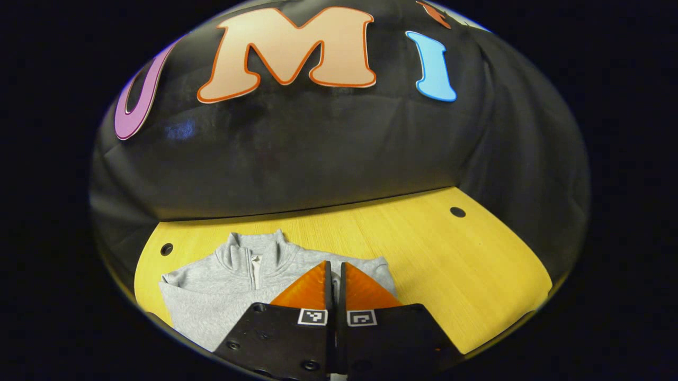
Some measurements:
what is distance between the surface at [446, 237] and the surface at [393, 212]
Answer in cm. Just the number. 16.1
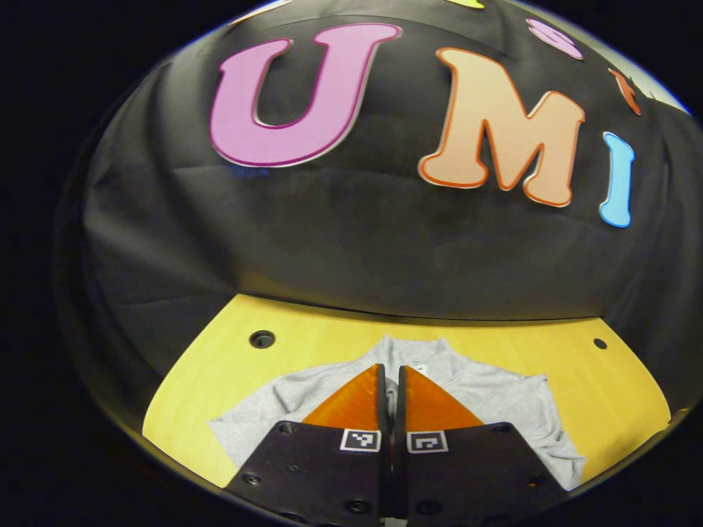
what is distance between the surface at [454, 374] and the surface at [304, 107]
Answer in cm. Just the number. 53.7
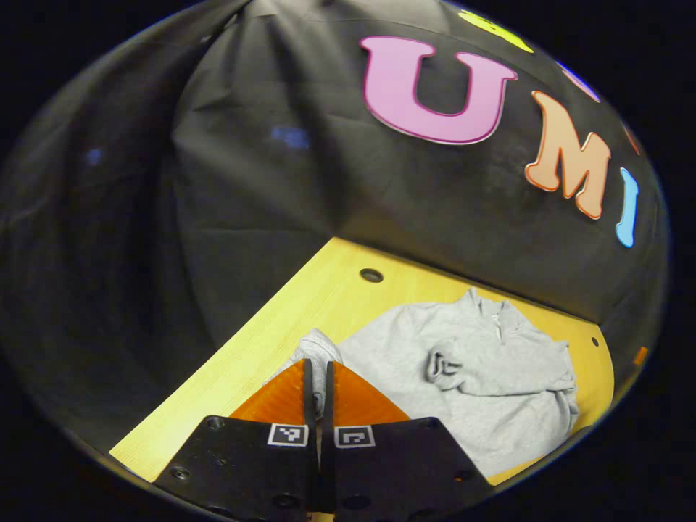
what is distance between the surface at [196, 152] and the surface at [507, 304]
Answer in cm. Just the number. 83.7
